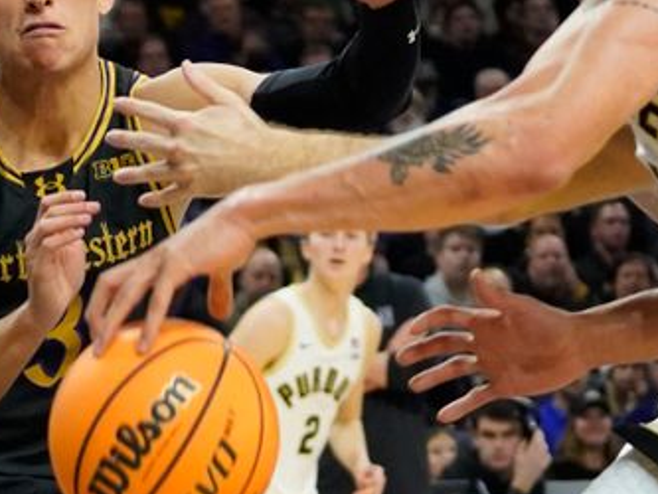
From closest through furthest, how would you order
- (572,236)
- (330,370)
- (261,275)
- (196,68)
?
1. (196,68)
2. (330,370)
3. (261,275)
4. (572,236)

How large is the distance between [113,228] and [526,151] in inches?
57.0

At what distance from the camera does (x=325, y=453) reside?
27.3 feet

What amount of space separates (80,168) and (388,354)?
3468 millimetres

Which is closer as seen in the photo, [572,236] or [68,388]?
[68,388]

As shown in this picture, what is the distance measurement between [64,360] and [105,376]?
922 mm

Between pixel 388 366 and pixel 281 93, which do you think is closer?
pixel 281 93

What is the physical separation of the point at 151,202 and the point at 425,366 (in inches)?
181

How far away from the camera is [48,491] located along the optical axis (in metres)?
4.66

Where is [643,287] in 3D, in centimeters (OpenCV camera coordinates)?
(143, 19, 1070)

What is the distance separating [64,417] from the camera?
151 inches

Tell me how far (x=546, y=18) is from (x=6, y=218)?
9.75m

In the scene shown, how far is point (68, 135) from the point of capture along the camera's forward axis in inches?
190

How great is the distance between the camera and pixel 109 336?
3528 mm

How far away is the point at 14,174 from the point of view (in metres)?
4.76

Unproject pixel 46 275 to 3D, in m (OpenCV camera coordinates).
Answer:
(-0.48, 0.05, 4.06)

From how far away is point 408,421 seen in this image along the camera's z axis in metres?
8.39

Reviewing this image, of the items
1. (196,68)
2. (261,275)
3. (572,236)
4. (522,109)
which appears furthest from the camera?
(572,236)

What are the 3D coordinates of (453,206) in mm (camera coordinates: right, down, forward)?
(183, -60, 3472)

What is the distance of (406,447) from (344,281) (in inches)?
27.4

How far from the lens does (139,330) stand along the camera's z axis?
373cm

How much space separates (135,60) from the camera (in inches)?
488

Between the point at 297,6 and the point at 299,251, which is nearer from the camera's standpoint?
the point at 299,251
